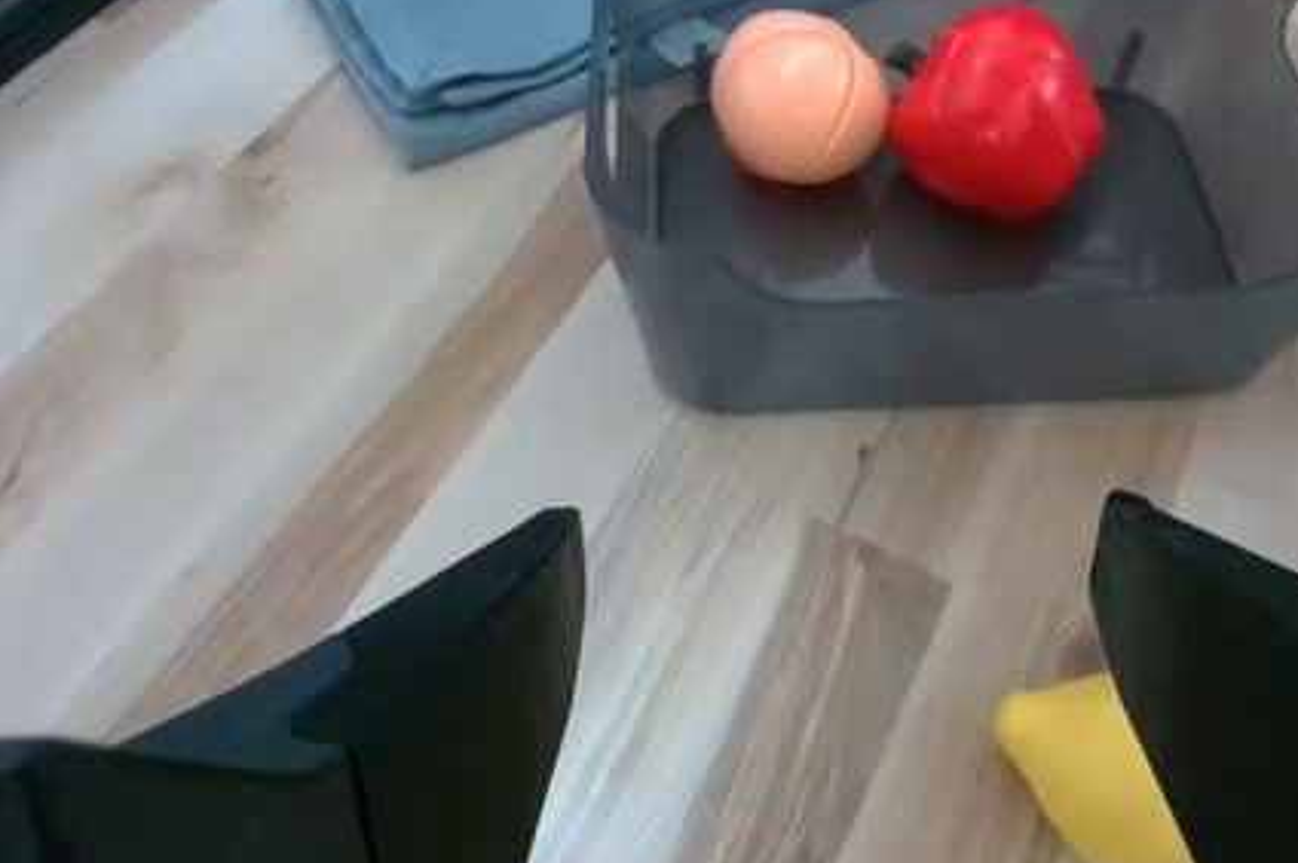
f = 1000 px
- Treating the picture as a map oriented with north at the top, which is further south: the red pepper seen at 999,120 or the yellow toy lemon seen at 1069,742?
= the yellow toy lemon
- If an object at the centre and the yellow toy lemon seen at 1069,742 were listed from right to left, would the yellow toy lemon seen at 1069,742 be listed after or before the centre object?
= before
